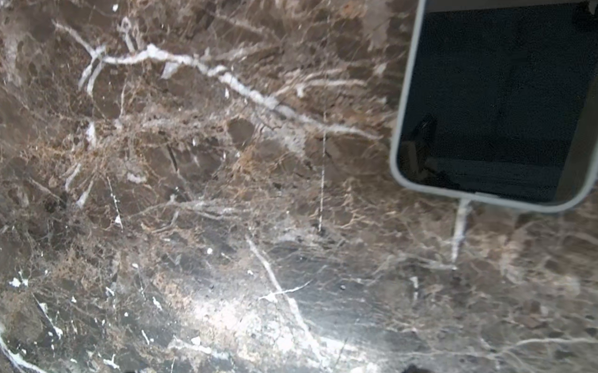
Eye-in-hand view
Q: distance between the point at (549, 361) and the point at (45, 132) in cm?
32.5 centimetres

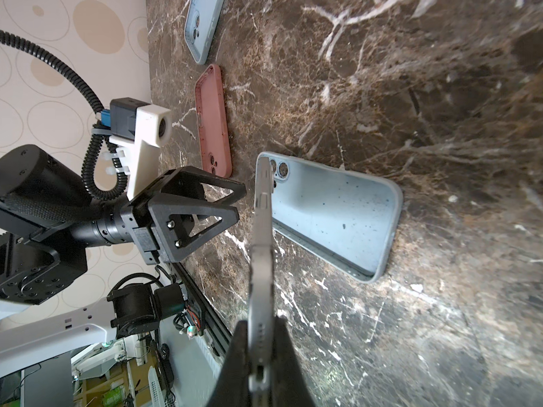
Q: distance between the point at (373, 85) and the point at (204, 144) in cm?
27.6 centimetres

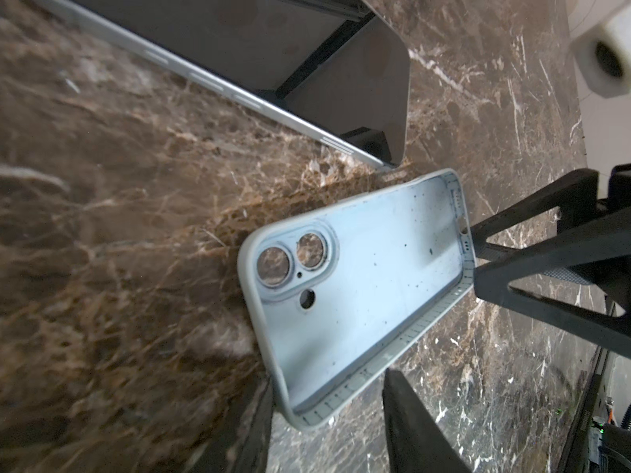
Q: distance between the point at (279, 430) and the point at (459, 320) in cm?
13.4 centimetres

